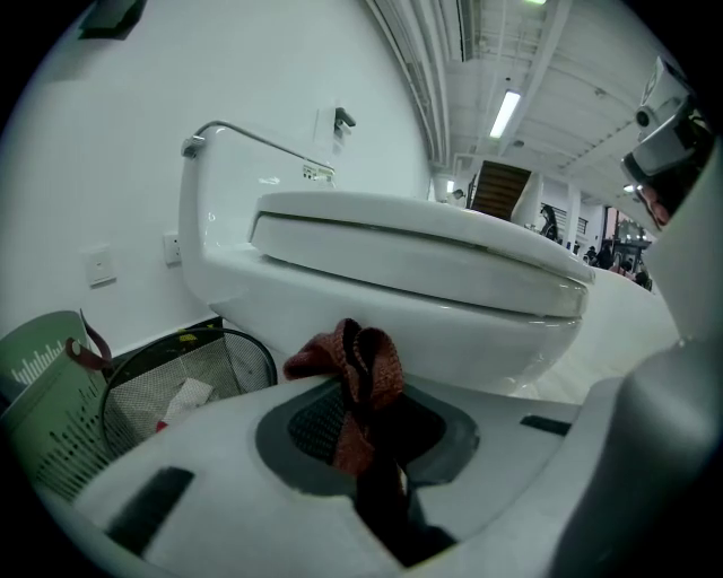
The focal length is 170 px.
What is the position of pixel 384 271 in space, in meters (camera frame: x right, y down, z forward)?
(0.016, -0.010, 0.109)

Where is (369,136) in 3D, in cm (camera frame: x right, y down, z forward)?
(7.8, -122.0, 110.4)

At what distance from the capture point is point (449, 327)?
0.307ft

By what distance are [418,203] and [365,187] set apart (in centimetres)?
141.0

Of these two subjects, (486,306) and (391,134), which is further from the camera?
(391,134)

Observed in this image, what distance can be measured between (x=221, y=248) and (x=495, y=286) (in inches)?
12.09

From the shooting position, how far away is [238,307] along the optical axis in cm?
16.1

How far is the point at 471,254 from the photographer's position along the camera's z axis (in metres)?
0.081

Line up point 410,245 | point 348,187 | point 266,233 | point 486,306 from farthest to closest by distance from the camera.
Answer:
point 348,187 → point 266,233 → point 410,245 → point 486,306

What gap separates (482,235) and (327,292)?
10.5 centimetres

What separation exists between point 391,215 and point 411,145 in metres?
2.964

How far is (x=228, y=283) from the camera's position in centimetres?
16.2

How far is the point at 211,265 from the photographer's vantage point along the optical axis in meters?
0.175

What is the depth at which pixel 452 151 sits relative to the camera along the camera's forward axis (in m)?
3.023

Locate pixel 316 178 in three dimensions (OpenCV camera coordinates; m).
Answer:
(-0.117, -0.294, 0.409)

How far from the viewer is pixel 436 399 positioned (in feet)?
0.228

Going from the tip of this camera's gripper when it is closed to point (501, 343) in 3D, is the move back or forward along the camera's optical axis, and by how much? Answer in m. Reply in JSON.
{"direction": "back", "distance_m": 0.029}

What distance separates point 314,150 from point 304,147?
0.514 m

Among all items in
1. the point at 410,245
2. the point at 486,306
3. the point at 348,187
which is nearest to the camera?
the point at 486,306

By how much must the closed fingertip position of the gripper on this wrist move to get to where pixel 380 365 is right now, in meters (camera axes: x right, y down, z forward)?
(0.003, -0.010, -0.020)

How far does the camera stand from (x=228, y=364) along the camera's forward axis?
424mm

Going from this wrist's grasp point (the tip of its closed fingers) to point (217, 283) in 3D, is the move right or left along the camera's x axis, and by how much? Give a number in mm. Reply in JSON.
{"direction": "left", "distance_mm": 185}

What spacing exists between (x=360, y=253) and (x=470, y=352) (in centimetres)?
10.3

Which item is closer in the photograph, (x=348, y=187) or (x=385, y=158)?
(x=348, y=187)

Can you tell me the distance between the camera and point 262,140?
0.253m

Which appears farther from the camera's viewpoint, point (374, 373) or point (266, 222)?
point (266, 222)

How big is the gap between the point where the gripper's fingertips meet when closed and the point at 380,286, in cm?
5.4
